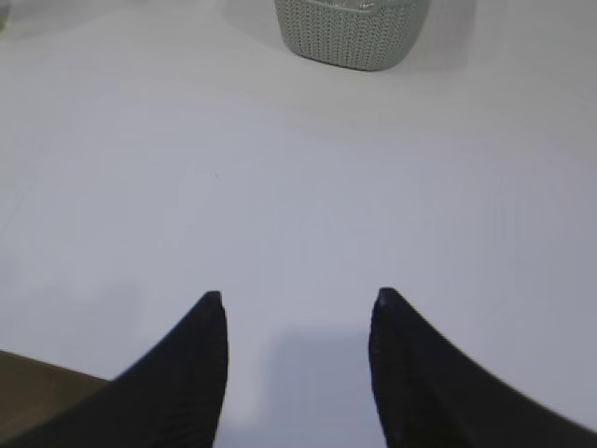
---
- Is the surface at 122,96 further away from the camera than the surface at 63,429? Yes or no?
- yes
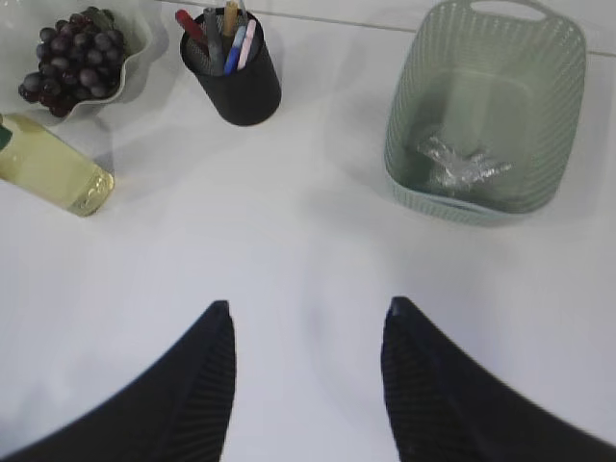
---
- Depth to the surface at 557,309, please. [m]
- 0.443 metres
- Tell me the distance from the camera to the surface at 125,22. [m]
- 0.585 metres
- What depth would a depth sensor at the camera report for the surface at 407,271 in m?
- 0.472 metres
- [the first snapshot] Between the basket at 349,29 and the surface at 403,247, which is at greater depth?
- the basket at 349,29
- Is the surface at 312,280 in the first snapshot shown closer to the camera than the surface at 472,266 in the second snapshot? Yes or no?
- yes
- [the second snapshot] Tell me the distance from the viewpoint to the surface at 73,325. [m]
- 0.502 metres
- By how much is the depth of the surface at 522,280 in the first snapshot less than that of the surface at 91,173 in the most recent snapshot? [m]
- 0.147 metres
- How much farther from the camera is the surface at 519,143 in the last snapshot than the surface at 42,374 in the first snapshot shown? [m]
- 0.179 metres
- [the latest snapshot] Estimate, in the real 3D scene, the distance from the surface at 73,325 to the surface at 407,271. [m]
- 0.353 metres
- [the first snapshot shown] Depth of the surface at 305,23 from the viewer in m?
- 0.448 metres
